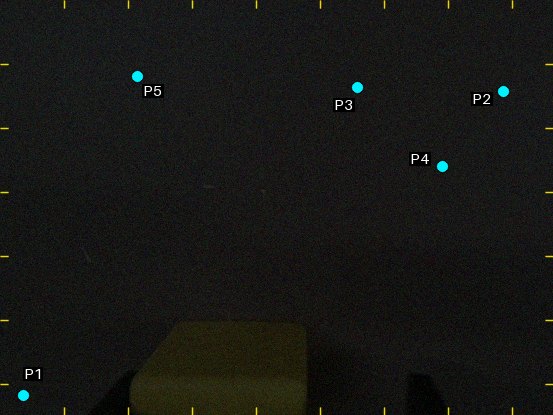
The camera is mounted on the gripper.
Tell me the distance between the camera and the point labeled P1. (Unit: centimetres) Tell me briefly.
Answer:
I'd estimate 18.5 cm.
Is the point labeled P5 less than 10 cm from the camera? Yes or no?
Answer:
No
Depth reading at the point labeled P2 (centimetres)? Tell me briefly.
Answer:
Looks like 15.5 cm.
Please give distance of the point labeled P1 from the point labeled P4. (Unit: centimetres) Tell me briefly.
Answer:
My estimate is 18.6 cm.
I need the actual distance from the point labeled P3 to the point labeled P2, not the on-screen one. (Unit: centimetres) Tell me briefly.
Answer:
Close to 5.2 cm.
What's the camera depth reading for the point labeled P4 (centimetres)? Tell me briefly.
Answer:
That's 15.9 cm.
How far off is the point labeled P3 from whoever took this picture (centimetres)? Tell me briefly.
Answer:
Estimated at 16.0 cm.
